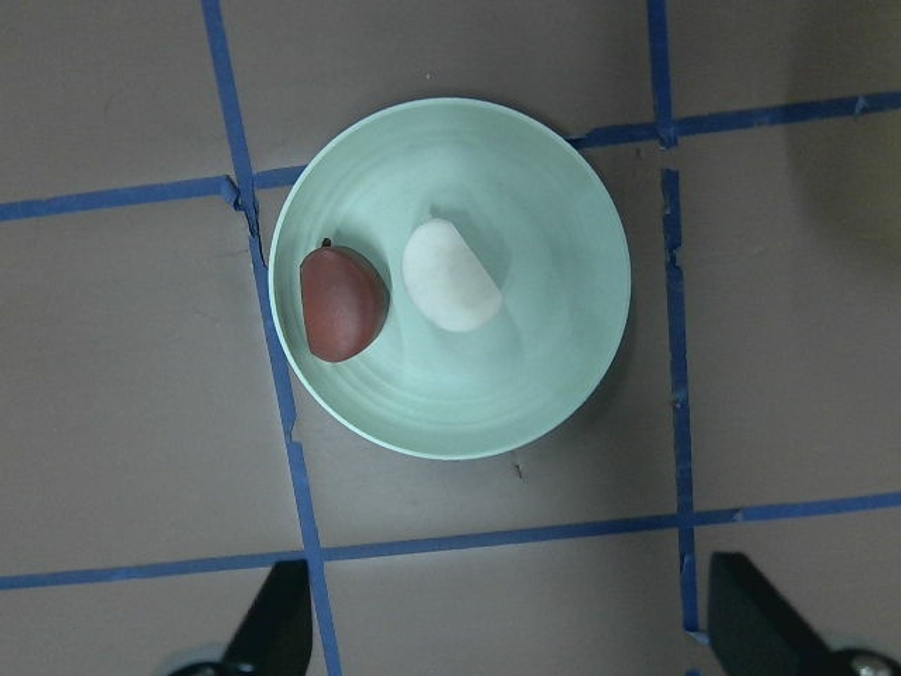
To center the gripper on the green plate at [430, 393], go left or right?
Left.
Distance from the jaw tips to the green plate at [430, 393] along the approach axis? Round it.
Around 0.24 m.
